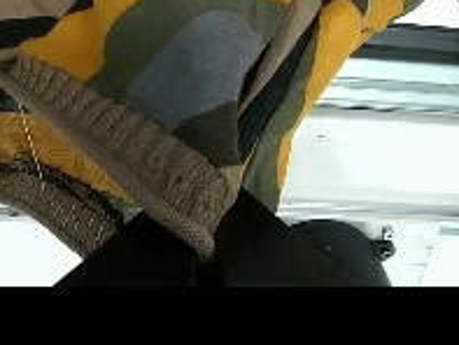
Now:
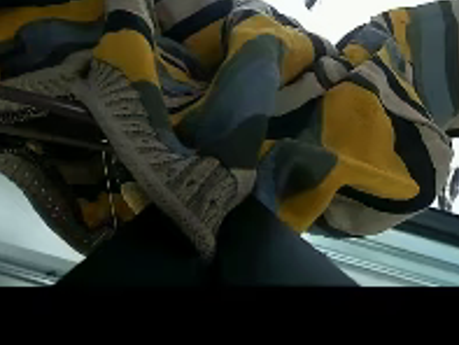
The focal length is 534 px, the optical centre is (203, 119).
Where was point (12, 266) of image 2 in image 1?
out of view
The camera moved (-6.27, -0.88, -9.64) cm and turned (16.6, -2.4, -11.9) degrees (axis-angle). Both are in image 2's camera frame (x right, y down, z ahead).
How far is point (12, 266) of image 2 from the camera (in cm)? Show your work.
Match in image 1: out of view, so can't triangulate
Estimated depth ~ 48.4 cm
